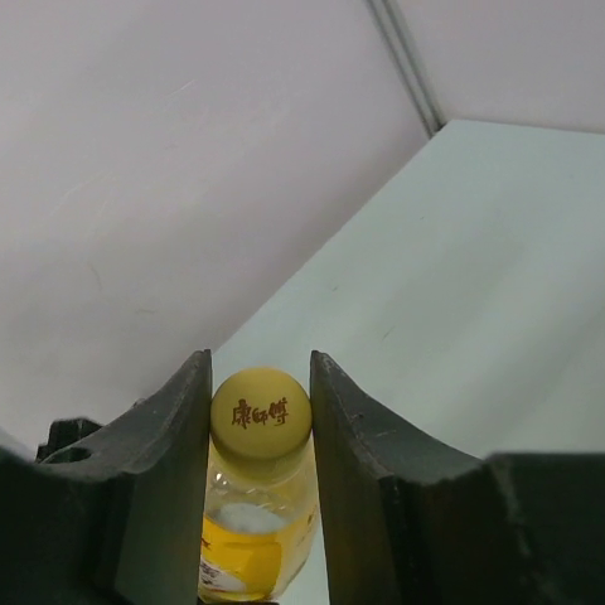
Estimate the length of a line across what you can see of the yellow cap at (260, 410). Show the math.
Real span: about 3.0 cm
Edge pixels: (260, 367), (260, 477)
Span in the image = 477 - 367 = 110 px
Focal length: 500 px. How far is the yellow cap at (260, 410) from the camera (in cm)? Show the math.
Depth = focal length * real span / span in the image = 500 * 3.0 / 110 = 13.6 cm
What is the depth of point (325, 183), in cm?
86.6
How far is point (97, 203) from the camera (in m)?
0.71
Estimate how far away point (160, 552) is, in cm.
7.7
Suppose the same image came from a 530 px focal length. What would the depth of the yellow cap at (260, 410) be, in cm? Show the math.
Depth = focal length * real span / span in the image = 530 * 3.0 / 110 = 14.5 cm
